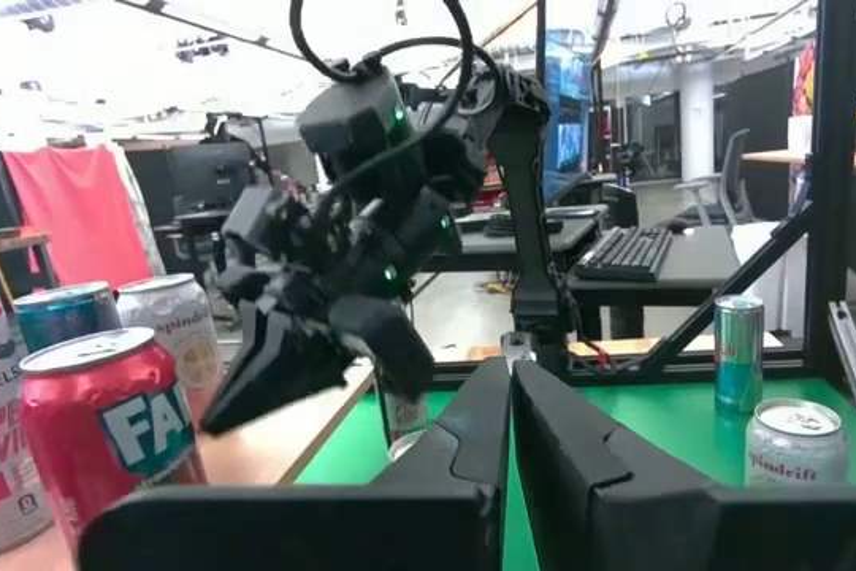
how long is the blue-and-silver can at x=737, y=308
Approximately 0.140 meters.
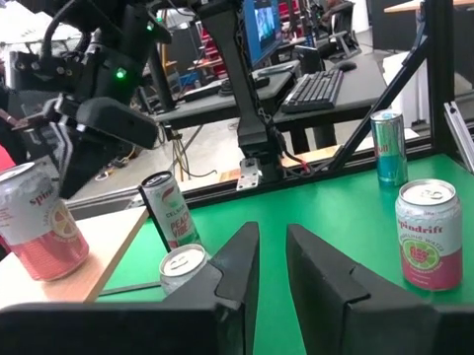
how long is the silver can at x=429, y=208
Approximately 0.129 meters.
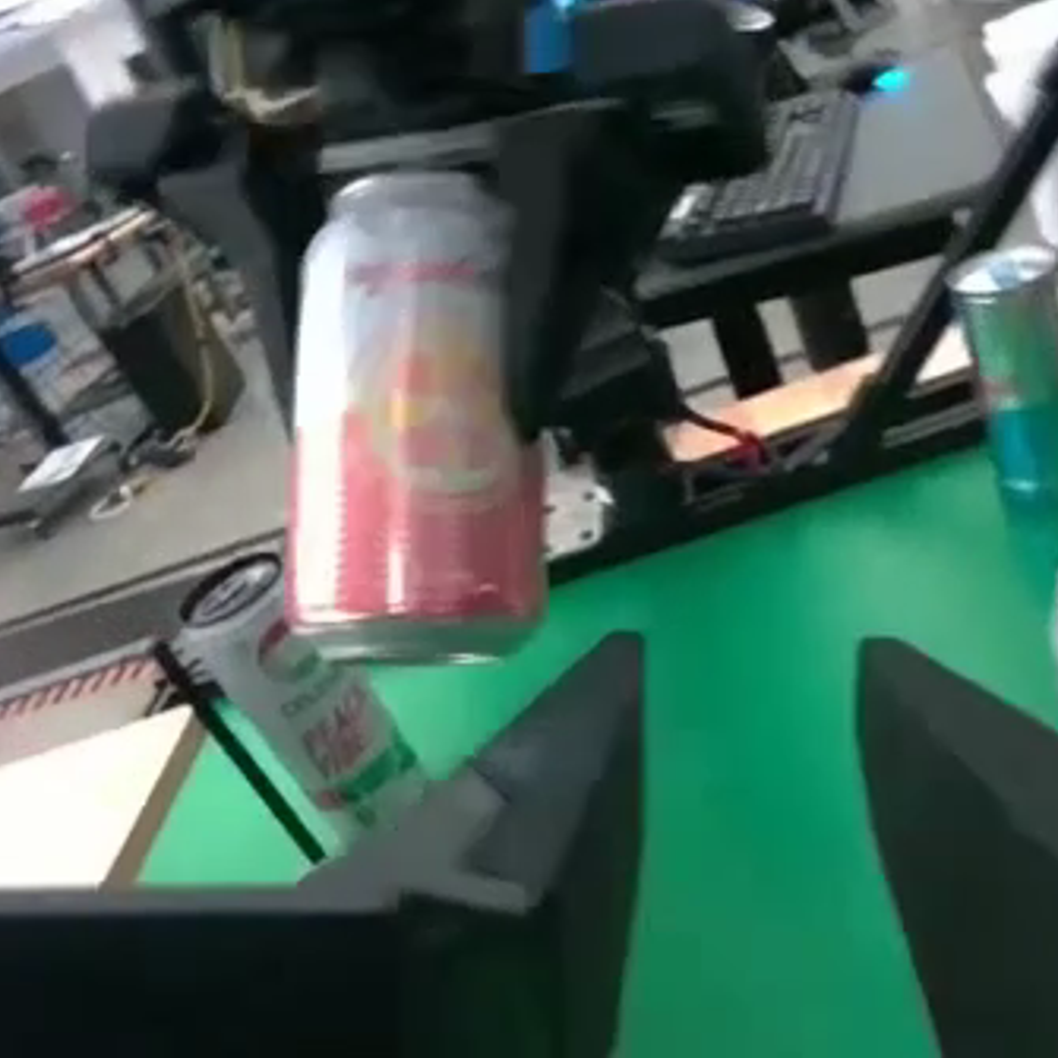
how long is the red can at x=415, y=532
Approximately 0.121 meters.
